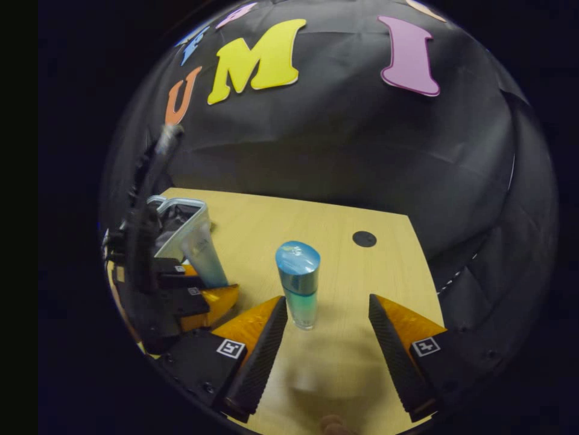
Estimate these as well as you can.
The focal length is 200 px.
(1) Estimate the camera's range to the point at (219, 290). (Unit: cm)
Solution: Approx. 23.8 centimetres.
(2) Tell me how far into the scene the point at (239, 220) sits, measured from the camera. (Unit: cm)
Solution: Approx. 53.7 centimetres.
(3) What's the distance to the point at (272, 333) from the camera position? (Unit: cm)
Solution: Approx. 10.5 centimetres.
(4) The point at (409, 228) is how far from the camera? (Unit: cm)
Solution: Approx. 46.7 centimetres.
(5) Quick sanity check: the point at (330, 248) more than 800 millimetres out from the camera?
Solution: No.
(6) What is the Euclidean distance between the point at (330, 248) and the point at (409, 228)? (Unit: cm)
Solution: Approx. 24.6 centimetres.
